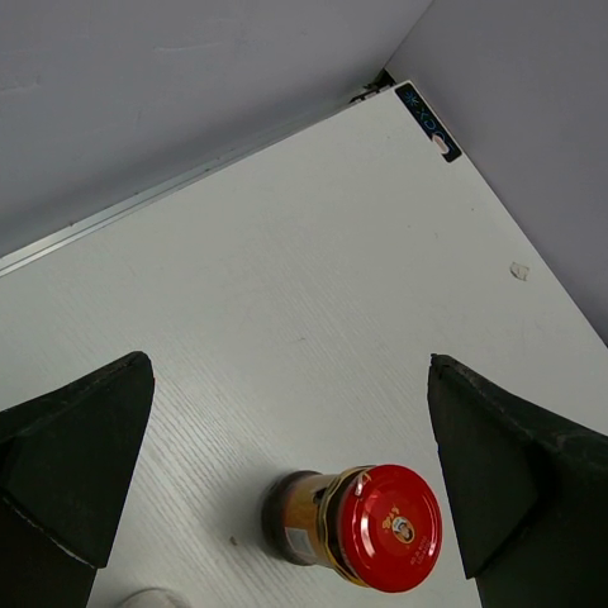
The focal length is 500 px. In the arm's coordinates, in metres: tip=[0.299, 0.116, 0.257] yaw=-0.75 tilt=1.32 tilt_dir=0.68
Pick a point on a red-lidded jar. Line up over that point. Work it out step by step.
Red-lidded jar: pixel (367, 522)
Where the gripper would land: (138, 451)
Offset right in the picture ≈ 0.099 m
Offset up in the picture ≈ -0.045 m
Picture right, in the arm's axes = (cos(yaw), sin(yaw)) = (cos(-0.75), sin(-0.75)) = (0.732, -0.682)
Picture up, in the arm's axes = (-sin(yaw), cos(yaw)) = (0.682, 0.732)
Move = offset right × picture right + offset up × picture up = 0.099 × (0.732, -0.682) + (-0.045) × (0.682, 0.732) = (0.042, -0.100) m
Target = tip + move = (0.299, 0.116) + (0.042, -0.100) = (0.341, 0.016) m
Length of the move = √(0.042² + (-0.100)²) = 0.108 m
Lined up already (within 0.02 m)? 0.108 ≥ 0.02, so no
